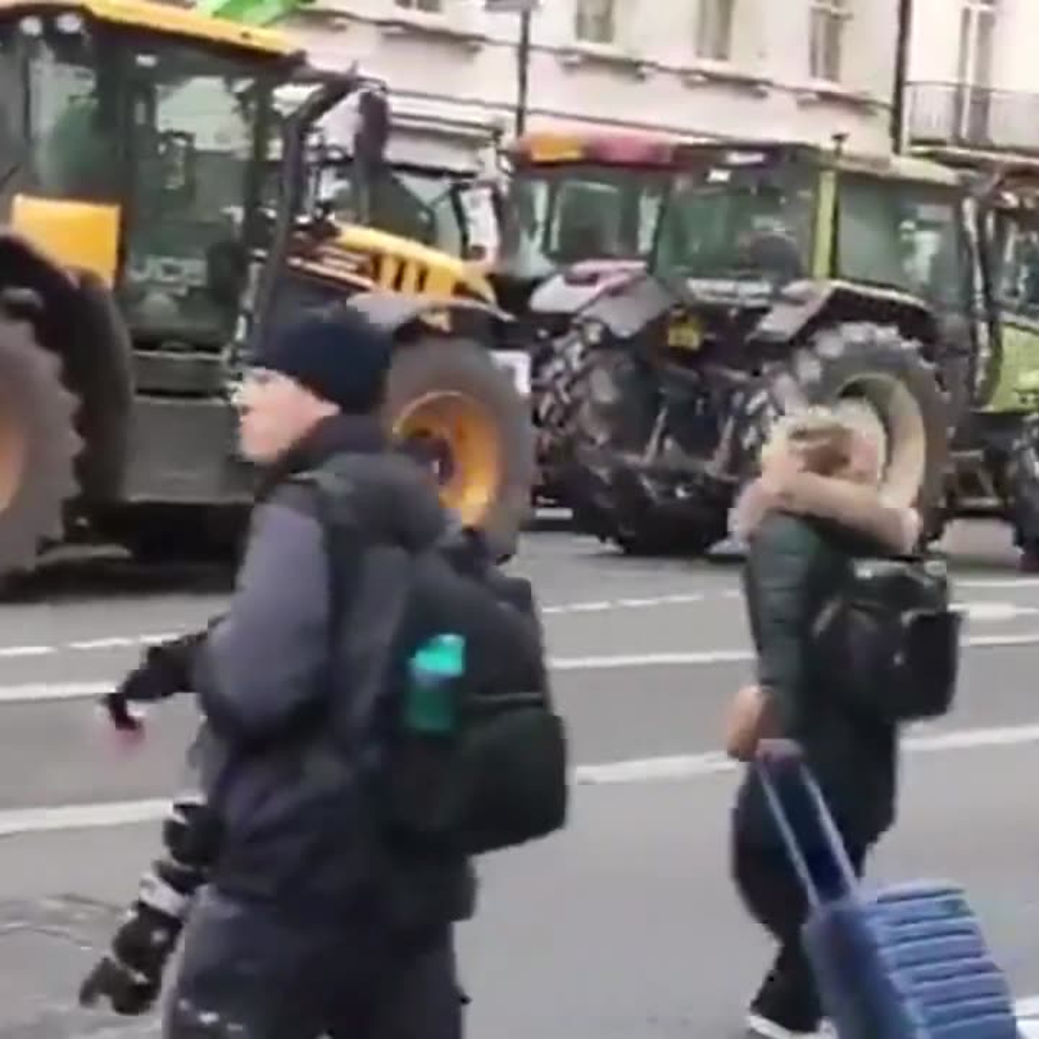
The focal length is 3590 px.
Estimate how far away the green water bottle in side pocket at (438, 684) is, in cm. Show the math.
Endpoints: (441, 633), (432, 735)
True size ≈ 15.1 cm
Size in pixels = √((441 - 432)² + (735 - 633)²) = 102 px
Depth = focal length · true size / size in pixels = 3590 · 15.1 / 102 = 531.5 cm
